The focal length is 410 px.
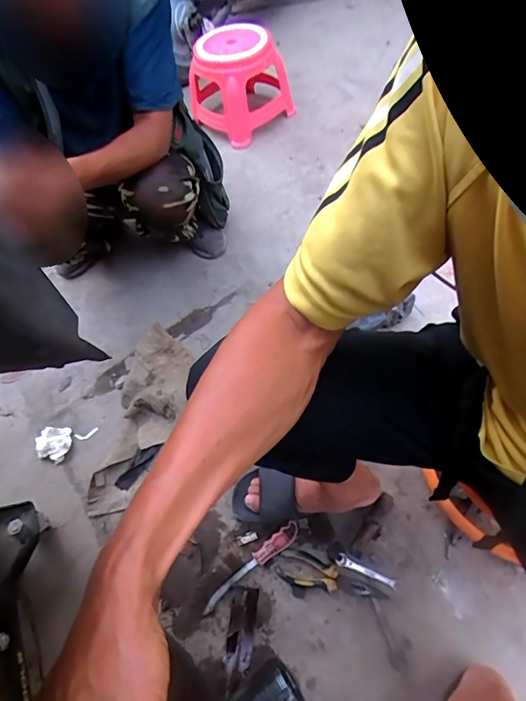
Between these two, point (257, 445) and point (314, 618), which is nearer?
point (257, 445)

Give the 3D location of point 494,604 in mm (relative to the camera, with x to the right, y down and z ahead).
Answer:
(395, 434, 708)

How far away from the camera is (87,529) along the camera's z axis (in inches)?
32.25

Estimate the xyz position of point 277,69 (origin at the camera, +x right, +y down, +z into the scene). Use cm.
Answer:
(4.8, -94.3, 139.3)

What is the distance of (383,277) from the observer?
31.2 cm

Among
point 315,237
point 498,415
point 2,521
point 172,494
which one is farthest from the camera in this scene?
point 2,521

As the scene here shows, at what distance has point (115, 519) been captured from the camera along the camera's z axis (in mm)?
818

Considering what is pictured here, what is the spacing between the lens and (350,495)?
2.318 feet

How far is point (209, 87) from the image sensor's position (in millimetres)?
1620

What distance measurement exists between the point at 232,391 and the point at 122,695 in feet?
0.632

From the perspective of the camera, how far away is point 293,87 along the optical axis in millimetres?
1593

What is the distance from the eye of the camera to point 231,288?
114.0cm

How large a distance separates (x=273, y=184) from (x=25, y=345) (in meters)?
1.115

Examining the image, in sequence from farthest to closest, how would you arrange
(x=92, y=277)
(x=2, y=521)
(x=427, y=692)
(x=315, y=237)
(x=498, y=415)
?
(x=92, y=277), (x=2, y=521), (x=427, y=692), (x=498, y=415), (x=315, y=237)

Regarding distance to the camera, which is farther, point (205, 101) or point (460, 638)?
point (205, 101)

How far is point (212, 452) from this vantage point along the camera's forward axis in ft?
1.015

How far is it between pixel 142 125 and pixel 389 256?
707mm

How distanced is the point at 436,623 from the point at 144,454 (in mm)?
619

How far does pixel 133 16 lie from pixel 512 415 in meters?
0.849

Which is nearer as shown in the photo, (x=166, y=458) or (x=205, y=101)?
(x=166, y=458)

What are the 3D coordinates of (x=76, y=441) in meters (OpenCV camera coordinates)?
(-0.411, 0.201, 0.913)

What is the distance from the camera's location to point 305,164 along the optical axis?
1.425m

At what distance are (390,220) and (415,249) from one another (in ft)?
0.103
